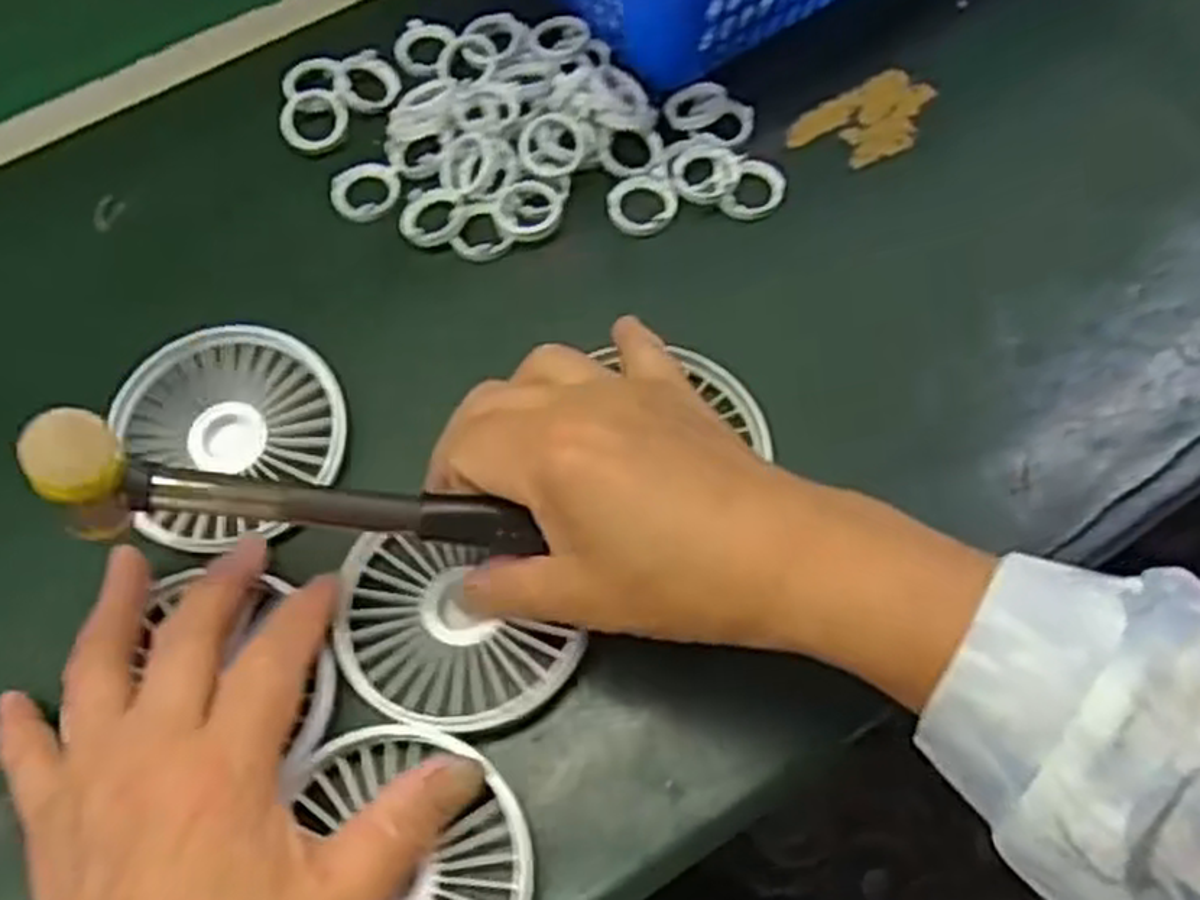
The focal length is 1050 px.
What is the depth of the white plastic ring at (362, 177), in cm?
44.8
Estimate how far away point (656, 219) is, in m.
0.434
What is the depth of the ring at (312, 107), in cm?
45.9
